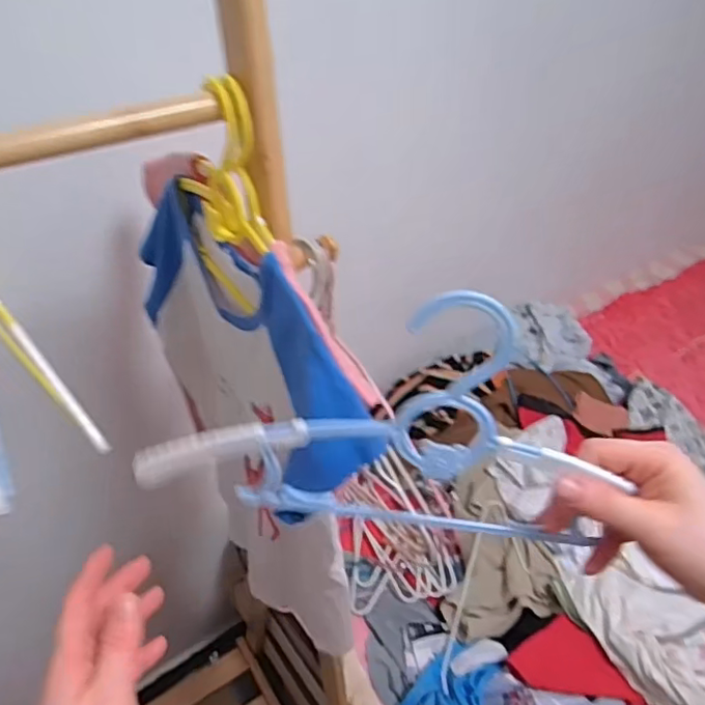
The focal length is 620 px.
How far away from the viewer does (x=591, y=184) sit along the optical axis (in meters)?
1.943

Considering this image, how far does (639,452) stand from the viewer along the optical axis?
350 millimetres

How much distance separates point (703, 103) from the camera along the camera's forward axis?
1683 millimetres

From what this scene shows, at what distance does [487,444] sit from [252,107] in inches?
10.32

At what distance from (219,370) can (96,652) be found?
333 mm

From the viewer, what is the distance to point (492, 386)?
4.286ft

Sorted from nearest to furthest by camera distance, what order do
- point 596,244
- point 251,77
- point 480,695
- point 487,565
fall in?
point 251,77, point 480,695, point 487,565, point 596,244

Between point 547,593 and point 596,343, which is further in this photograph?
point 596,343

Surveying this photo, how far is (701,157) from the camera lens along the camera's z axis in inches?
69.17

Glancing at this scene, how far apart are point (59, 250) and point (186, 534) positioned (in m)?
0.694

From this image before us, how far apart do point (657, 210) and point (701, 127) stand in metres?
0.269

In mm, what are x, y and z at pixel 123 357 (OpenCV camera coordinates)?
(-310, 6, 837)

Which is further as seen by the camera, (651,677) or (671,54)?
(671,54)

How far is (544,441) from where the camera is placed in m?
1.223

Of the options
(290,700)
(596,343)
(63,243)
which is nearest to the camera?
(63,243)

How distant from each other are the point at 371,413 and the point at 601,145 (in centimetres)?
177.9

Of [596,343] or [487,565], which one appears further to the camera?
[596,343]

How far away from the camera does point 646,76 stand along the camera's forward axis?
1.663 m

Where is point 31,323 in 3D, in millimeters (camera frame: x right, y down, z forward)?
(-404, -36, 778)

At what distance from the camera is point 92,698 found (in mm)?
324

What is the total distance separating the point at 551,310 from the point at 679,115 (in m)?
0.772

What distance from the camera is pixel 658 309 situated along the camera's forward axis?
5.573 ft

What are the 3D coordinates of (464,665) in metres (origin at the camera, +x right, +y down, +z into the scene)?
(0.170, 0.473, 0.933)
